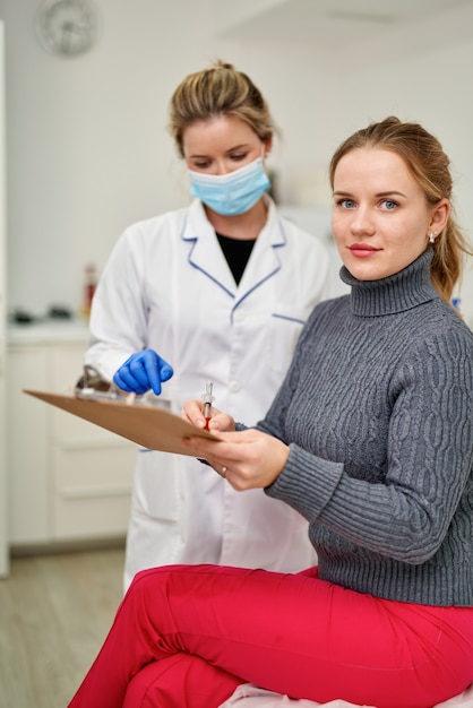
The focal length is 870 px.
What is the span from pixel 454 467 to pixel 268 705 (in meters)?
0.43

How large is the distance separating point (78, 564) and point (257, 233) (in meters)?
1.83

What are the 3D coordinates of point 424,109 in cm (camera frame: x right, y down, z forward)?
(70, -91, 320)

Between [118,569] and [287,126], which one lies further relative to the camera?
[287,126]

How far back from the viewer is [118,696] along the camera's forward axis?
1.31 m

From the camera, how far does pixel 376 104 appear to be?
363 cm

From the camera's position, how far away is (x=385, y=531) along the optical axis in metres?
1.16

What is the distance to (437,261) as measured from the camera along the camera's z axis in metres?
1.48

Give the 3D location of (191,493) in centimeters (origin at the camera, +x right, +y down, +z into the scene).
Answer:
(-9, 30, 184)

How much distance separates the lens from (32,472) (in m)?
3.32

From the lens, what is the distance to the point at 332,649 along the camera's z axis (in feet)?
3.96

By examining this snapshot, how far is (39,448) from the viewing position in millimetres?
3314

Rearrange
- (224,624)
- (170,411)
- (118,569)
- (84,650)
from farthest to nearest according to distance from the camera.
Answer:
(118,569) > (84,650) > (224,624) > (170,411)

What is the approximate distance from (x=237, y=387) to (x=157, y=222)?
0.42 metres

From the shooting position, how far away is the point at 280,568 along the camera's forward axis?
1.87m

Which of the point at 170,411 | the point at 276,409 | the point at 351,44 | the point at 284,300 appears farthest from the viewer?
the point at 351,44

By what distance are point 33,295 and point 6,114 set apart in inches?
29.2

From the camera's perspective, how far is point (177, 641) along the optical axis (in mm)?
1290

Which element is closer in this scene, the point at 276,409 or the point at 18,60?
the point at 276,409

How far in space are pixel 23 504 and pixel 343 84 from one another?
2324 mm

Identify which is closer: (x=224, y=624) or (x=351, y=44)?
(x=224, y=624)

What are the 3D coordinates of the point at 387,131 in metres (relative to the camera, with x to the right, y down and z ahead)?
(0.24, -0.35, 1.37)

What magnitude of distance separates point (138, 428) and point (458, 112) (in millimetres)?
2263
